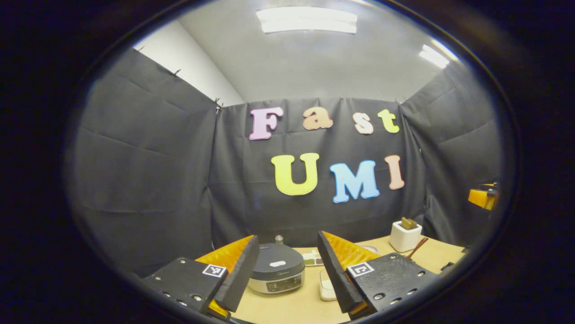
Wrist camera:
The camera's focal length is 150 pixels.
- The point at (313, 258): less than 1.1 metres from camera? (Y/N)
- Y.
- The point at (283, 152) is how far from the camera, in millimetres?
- I'd say 1082 millimetres.
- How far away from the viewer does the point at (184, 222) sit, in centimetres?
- That's 69.6 centimetres.
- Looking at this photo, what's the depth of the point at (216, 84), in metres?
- Roughly 1.965 metres from the viewpoint.
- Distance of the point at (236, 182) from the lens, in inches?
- That's 41.0 inches.
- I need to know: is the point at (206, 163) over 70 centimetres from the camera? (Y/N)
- Y.
